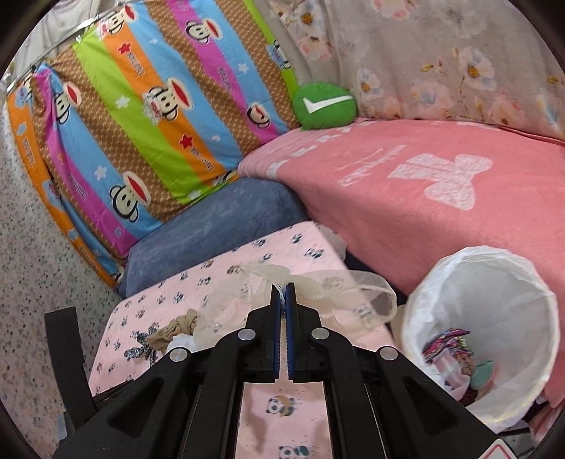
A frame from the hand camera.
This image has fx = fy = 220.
From where the picture was taken, the green plush located at (325,106) is about 1.013 metres away.
Out of point (113,251) and point (409,251), the one further from the camera is point (113,251).
As the crow flies, the blue cushion located at (212,226) to the green plush located at (325,106) is 0.865 metres.
Seen from the camera, point (306,335) lies at a depth of 0.081 metres.
The difference in camera distance, the pink blanket located at (424,184) minus point (421,332), is 0.171 metres.
The range from the camera to the blue cushion located at (212,226) is 0.724 metres.
